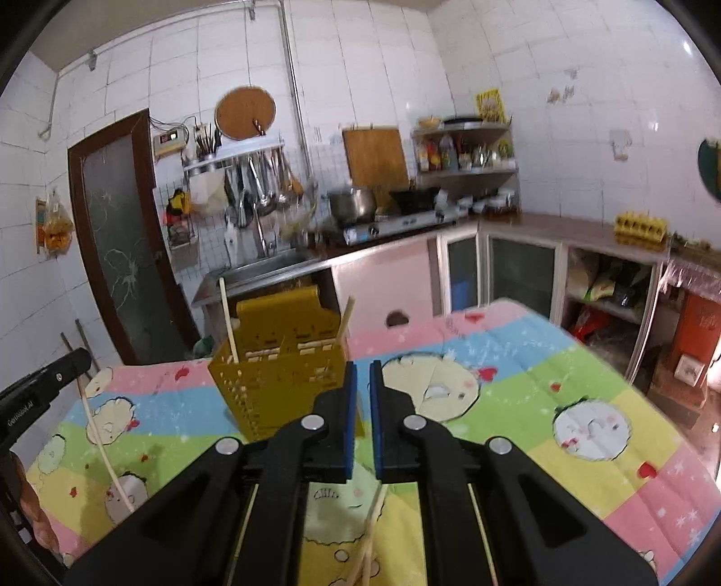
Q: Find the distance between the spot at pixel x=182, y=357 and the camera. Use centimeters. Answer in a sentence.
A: The estimated depth of the spot at pixel x=182, y=357 from the camera is 150.2 centimeters.
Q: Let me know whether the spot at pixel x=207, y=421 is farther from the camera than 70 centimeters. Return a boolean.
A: false
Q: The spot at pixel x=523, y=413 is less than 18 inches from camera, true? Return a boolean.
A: true
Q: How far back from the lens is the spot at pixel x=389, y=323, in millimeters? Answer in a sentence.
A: The estimated depth of the spot at pixel x=389, y=323 from the camera is 1441 millimeters.
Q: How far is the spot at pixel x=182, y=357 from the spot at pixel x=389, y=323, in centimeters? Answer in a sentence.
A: The real-world distance between the spot at pixel x=182, y=357 and the spot at pixel x=389, y=323 is approximately 133.5 centimeters.
